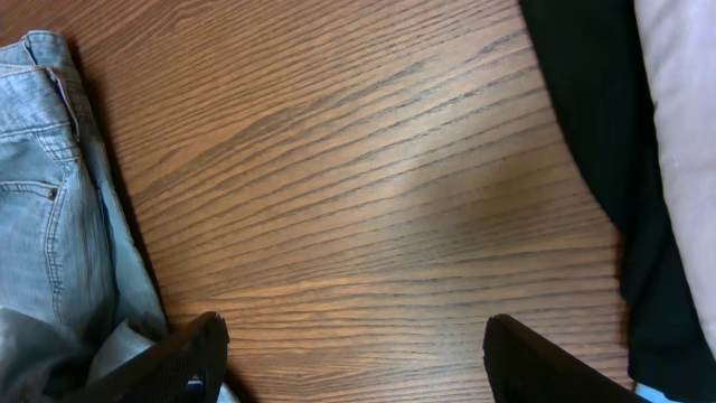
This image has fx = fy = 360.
**does the spot at column 657, row 288 sit closer to the lens than the spot at column 195, row 131 does
(1) No
(2) Yes**
(2) Yes

**does the spot at column 67, row 326 sit closer to the lens than the spot at column 534, row 172 does
(1) Yes
(2) No**
(2) No

**How far away from the viewer does the spot at column 657, row 320 sit?
(1) 4 inches
(2) 7 inches
(3) 2 inches**
(2) 7 inches

**Tell me the distance from the viewpoint to the spot at column 592, row 311.
(1) 8 inches
(2) 4 inches**
(1) 8 inches

**How far is the spot at column 480, row 30 from me, looking through this camera?
(1) 15 inches
(2) 8 inches**
(2) 8 inches

**If you stretched a string from the spot at column 592, row 311 straight to the spot at column 480, row 30, how long would it be?
(1) 4 inches
(2) 7 inches**
(2) 7 inches

